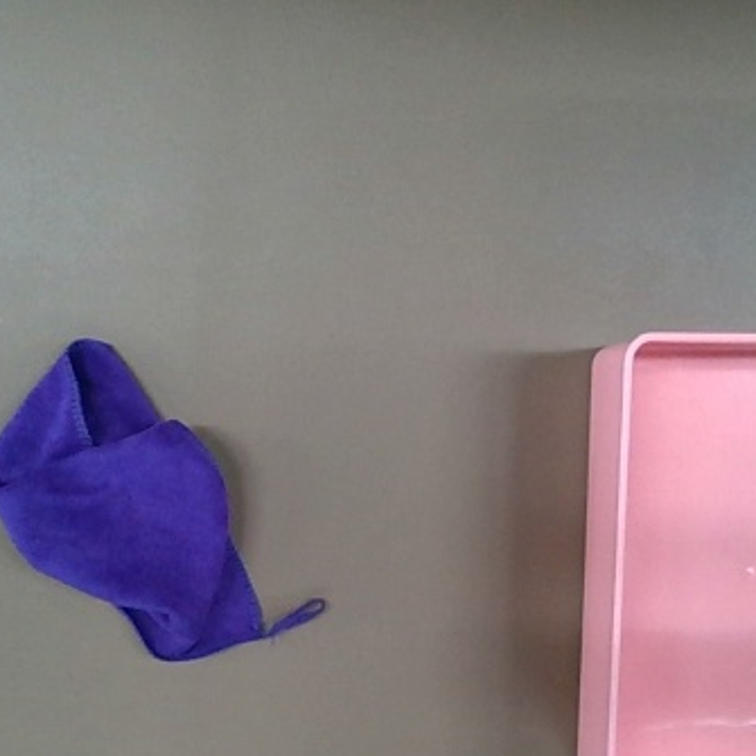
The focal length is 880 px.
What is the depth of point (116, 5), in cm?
51.3
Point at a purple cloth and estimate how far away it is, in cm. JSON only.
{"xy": [107, 493], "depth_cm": 53.0}
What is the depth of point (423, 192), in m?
0.538
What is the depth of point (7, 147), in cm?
52.6
